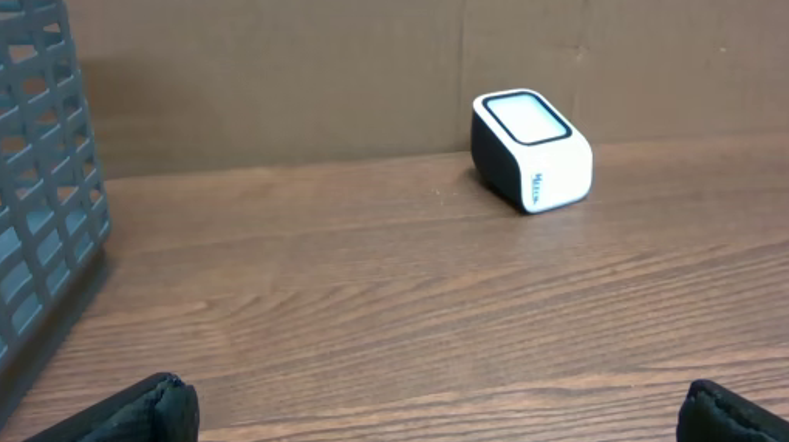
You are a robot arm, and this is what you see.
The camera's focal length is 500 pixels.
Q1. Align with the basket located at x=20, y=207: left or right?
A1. left

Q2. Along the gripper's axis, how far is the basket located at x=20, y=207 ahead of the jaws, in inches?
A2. 7.5 in

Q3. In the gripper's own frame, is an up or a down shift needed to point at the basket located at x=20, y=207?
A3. down

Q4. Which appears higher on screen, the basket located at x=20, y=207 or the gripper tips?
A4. the basket located at x=20, y=207

